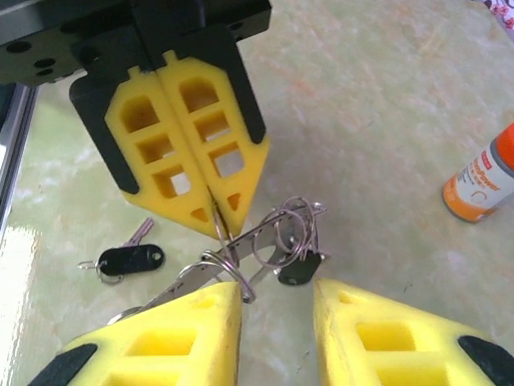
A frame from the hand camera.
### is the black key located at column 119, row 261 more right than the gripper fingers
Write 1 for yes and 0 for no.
0

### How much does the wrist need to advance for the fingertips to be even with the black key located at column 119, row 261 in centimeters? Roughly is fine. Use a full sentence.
The black key located at column 119, row 261 lies ahead of the gripper tips, along the gripper axis, by 16 centimetres.

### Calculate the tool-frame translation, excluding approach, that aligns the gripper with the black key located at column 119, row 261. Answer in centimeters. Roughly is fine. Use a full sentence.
The sideways and vertical offset from the gripper's axis to the black key located at column 119, row 261 is 12 centimetres left and 13 centimetres down.

